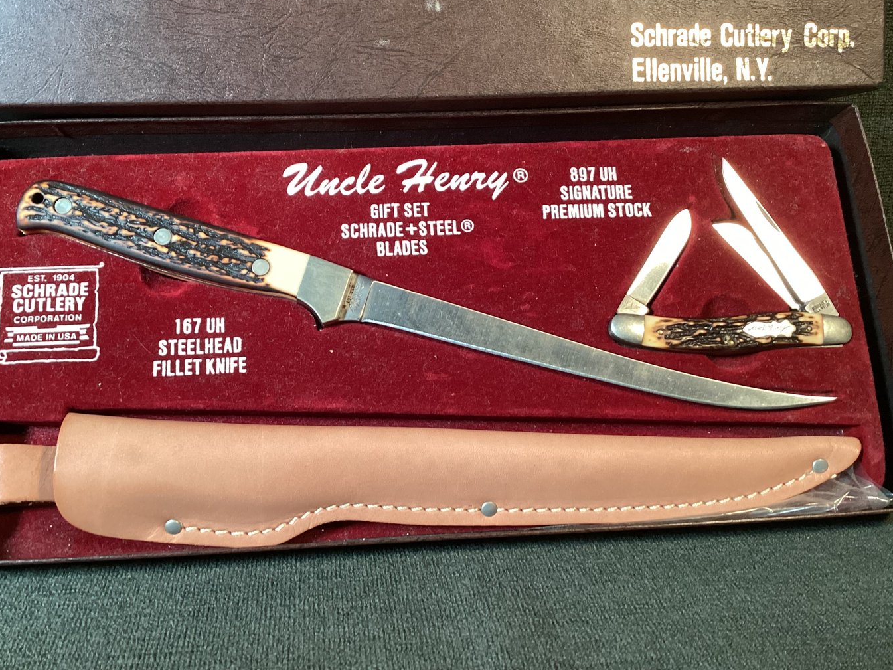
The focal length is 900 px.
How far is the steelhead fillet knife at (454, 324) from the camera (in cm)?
32.6
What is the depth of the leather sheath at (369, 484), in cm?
30.7
